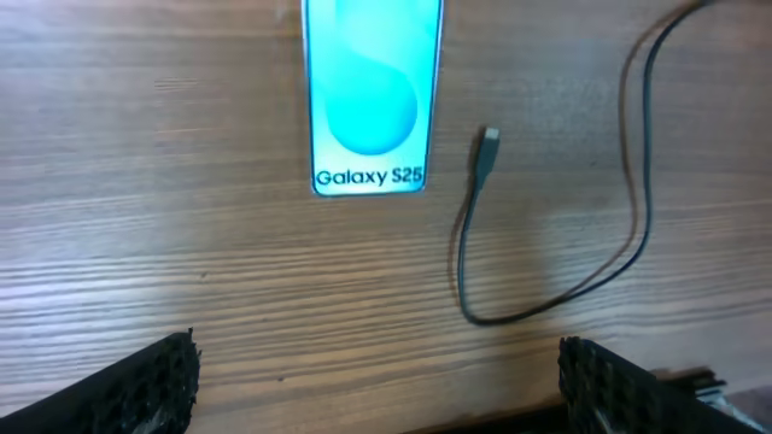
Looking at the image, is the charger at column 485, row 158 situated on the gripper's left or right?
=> right
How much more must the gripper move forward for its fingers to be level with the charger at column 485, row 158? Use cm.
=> ~17 cm
